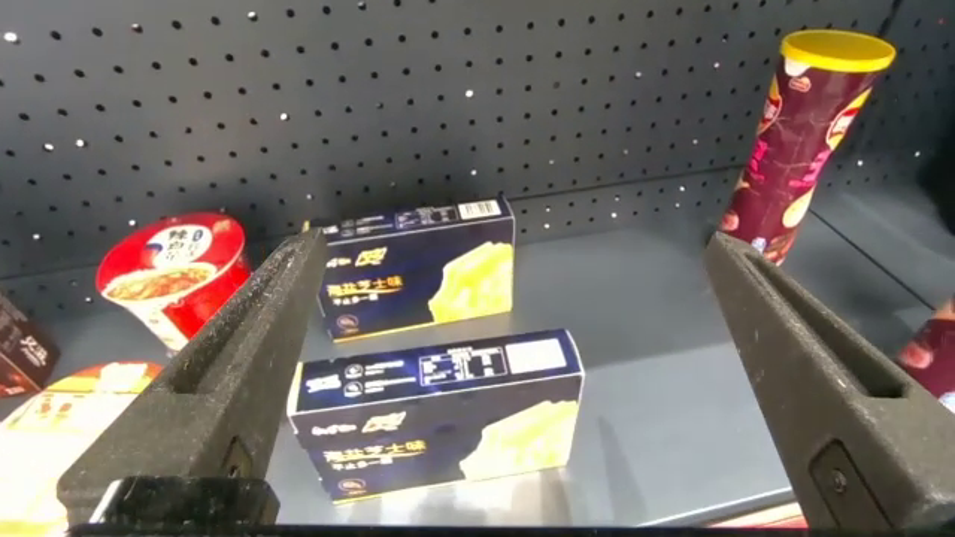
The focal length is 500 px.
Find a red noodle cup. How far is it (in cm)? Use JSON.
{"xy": [173, 270], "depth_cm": 33.4}
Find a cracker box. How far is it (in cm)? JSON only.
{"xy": [452, 412], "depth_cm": 26.9}
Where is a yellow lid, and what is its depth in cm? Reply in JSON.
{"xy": [840, 51], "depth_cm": 34.6}
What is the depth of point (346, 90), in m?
0.38
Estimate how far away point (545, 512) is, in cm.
31.3
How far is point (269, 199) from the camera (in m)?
0.42
